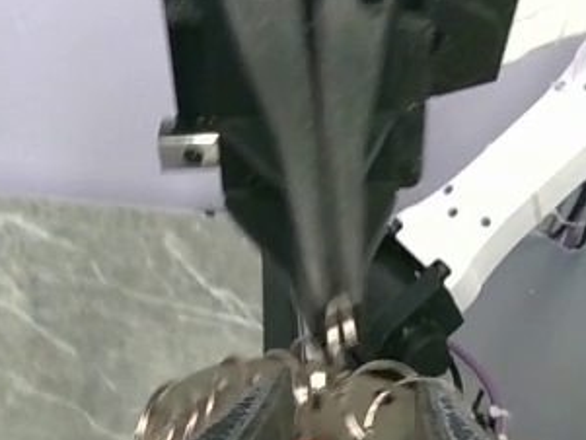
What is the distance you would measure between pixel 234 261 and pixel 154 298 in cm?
8.6

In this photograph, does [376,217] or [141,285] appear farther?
[141,285]

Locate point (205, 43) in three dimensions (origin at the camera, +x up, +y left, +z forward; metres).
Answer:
(0.045, 0.022, 0.207)

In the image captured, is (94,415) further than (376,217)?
Yes

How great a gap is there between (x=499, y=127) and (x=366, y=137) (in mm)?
626

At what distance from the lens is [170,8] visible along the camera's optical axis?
206mm

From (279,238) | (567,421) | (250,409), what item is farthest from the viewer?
(567,421)

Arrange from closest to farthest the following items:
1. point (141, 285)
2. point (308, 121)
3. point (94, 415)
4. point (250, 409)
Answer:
point (250, 409) → point (308, 121) → point (94, 415) → point (141, 285)

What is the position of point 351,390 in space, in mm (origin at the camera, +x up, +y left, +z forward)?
(-35, -12, 156)

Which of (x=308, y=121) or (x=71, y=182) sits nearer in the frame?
(x=308, y=121)

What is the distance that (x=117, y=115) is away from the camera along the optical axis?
737 millimetres

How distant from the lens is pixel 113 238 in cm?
69.5

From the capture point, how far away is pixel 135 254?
68.1cm

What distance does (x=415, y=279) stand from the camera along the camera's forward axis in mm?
462

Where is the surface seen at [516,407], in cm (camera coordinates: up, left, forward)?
(-15.0, -17.9, 58.6)

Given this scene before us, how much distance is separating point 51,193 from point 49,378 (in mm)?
270

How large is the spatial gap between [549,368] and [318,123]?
1.720ft

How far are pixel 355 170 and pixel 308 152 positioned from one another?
11 millimetres

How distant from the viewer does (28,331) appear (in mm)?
588

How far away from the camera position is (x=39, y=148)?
75.3 cm

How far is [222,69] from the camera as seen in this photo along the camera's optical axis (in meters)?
0.21

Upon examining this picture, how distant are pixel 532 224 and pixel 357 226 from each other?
339mm

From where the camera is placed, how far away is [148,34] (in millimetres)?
693
